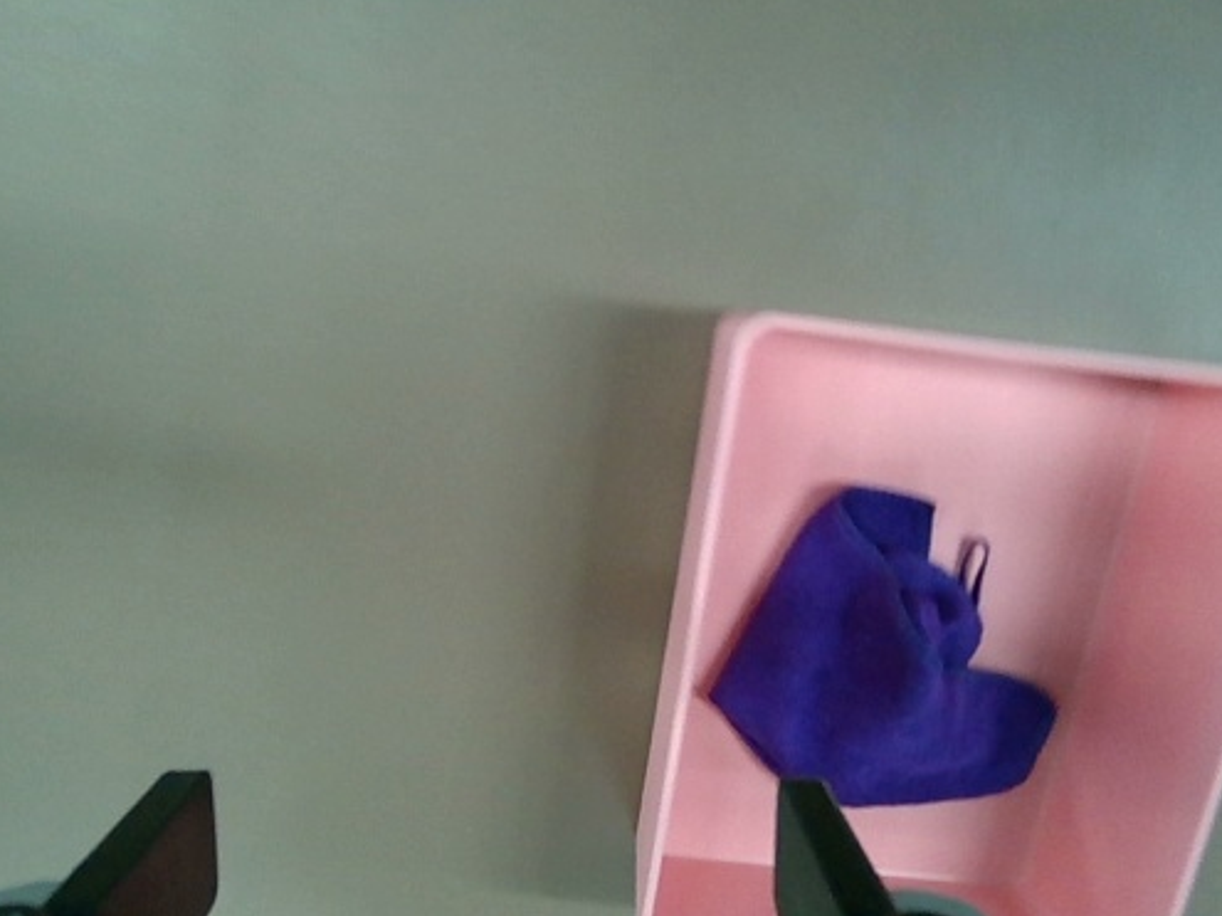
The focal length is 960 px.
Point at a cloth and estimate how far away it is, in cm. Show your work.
Pixel: (850, 687)
Opposite edges: (753, 747), (975, 609)
Size in the image = sqrt((975 - 753)**2 + (747 - 609)**2) = 261 px
Physical size ~ 13.2 cm
Distance = focal length * physical size / size in the image = 960 * 13.2 / 261 = 48.6 cm
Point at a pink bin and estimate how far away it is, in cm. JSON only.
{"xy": [1141, 495], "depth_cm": 47.2}
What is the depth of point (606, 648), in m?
0.497
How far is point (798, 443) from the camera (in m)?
0.469
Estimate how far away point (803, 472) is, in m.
0.473
